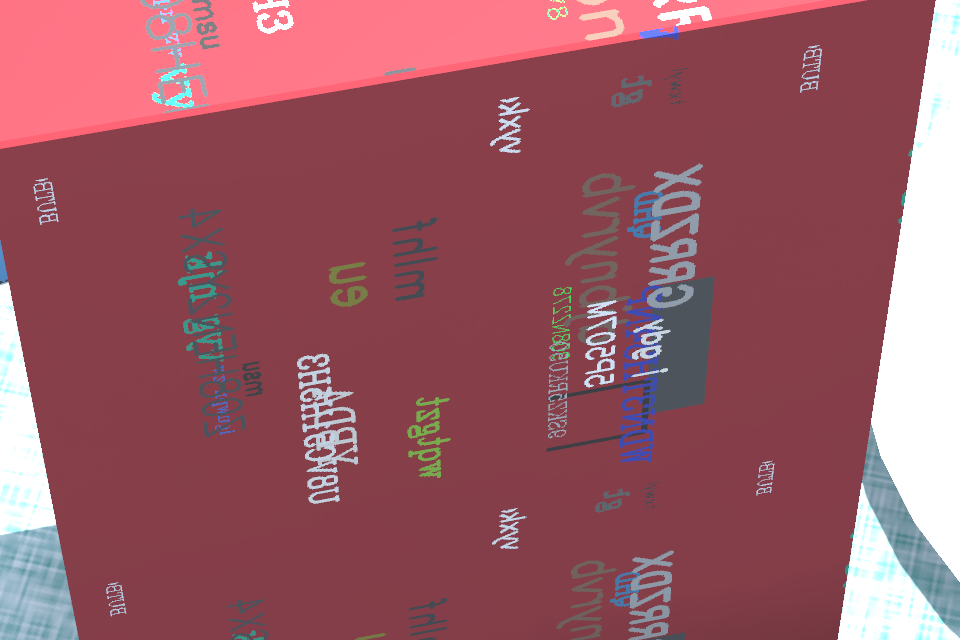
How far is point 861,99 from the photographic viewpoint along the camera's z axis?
593 mm

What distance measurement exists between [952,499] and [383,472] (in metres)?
0.151

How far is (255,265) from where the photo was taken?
595mm

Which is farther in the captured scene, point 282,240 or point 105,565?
point 105,565

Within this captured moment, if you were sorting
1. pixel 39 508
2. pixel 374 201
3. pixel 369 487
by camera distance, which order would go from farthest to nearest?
pixel 39 508 > pixel 369 487 > pixel 374 201

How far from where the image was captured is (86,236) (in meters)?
0.579

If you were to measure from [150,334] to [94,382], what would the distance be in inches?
0.60

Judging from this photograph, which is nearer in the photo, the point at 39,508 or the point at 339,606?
the point at 339,606

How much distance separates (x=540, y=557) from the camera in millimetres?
693

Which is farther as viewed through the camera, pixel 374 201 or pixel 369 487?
pixel 369 487

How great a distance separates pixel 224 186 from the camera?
57.6 centimetres

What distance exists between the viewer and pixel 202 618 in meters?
0.685

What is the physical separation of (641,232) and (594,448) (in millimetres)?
66

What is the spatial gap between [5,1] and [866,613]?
26.3cm

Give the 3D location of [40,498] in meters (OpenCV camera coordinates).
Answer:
(-0.094, 0.038, 0.770)

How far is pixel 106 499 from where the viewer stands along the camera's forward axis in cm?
64.4

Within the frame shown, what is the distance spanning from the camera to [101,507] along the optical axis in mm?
645

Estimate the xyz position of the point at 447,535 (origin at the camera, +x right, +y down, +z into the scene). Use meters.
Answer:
(-0.006, 0.040, 0.679)

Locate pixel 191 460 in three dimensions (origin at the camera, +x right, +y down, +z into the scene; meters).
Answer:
(-0.051, 0.025, 0.639)

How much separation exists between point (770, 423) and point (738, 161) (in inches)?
3.32

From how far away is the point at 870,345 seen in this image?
65.6 cm

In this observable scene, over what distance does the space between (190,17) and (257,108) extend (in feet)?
0.066

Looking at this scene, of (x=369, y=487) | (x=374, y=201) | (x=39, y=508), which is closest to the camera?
(x=374, y=201)
